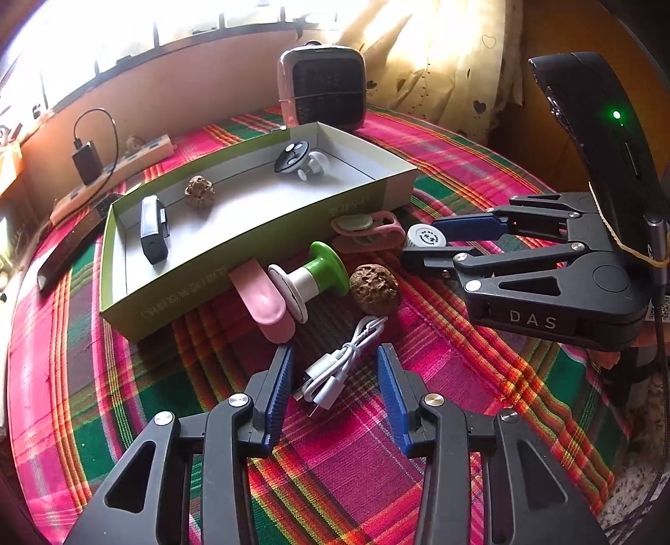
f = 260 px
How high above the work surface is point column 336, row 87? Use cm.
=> Measured up from the work surface, point column 336, row 87 is at 7.3 cm.
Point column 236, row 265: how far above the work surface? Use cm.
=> Relative to the work surface, the height of point column 236, row 265 is 1.9 cm.
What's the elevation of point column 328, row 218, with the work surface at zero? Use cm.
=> Measured up from the work surface, point column 328, row 218 is at 2.2 cm.
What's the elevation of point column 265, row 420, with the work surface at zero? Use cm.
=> Relative to the work surface, the height of point column 265, row 420 is 4.0 cm.
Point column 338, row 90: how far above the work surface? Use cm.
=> Relative to the work surface, the height of point column 338, row 90 is 6.9 cm.
